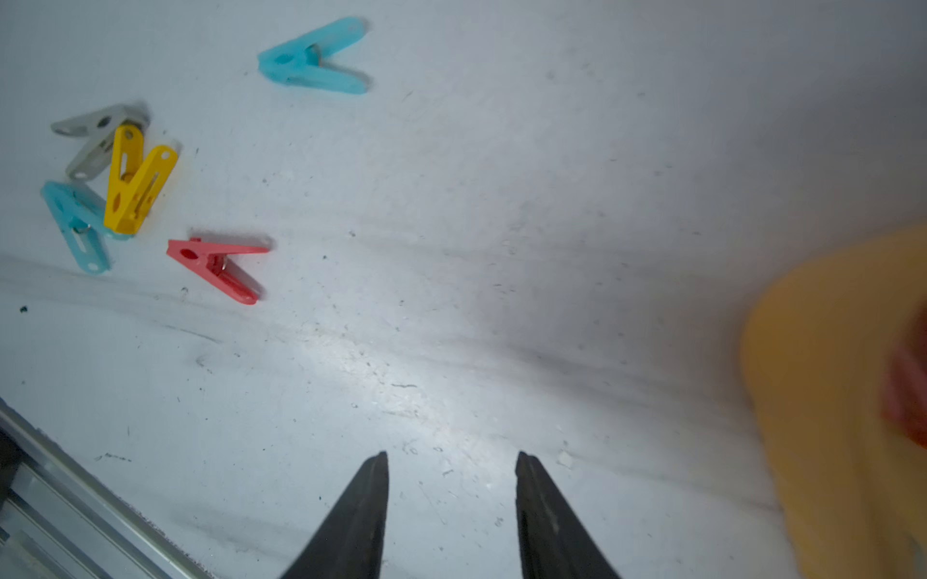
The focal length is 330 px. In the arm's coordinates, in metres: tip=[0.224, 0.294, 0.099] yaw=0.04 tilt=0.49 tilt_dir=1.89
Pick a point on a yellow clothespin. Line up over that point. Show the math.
Yellow clothespin: at (136, 184)
Going straight down, the gripper lands at: (477, 393)
Gap right in the image ≈ -0.200 m
Gap up in the image ≈ 0.107 m
Image right, in the arm's axes = (cos(yaw), sin(yaw)) = (cos(0.04), sin(0.04)) = (0.999, 0.040)
Image up, in the arm's axes = (-sin(yaw), cos(yaw)) = (-0.040, 0.999)
Move = gap right · image right + gap up · image up = -0.200 · (0.999, 0.040) + 0.107 · (-0.040, 0.999) = (-0.204, 0.099) m
Goal = tip + move = (0.224, 0.294) + (-0.204, 0.099) = (0.020, 0.393) m
Distance to move = √((-0.204)² + 0.099²) = 0.227 m
Lined up to begin with (within 0.02 m)? 0.227 ≥ 0.02, so no
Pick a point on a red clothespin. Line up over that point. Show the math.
Red clothespin: at (201, 256)
Going straight down, the gripper lands at: (477, 393)
Gap right in the image ≈ -0.156 m
Gap up in the image ≈ 0.067 m
Image right, in the arm's axes = (cos(yaw), sin(yaw)) = (cos(0.04), sin(0.04)) = (0.999, 0.040)
Image up, in the arm's axes = (-sin(yaw), cos(yaw)) = (-0.040, 0.999)
Move = gap right · image right + gap up · image up = -0.156 · (0.999, 0.040) + 0.067 · (-0.040, 0.999) = (-0.159, 0.061) m
Goal = tip + move = (0.224, 0.294) + (-0.159, 0.061) = (0.065, 0.355) m
Distance to move = √((-0.159)² + 0.061²) = 0.170 m
Lined up to begin with (within 0.02 m)? 0.170 ≥ 0.02, so no
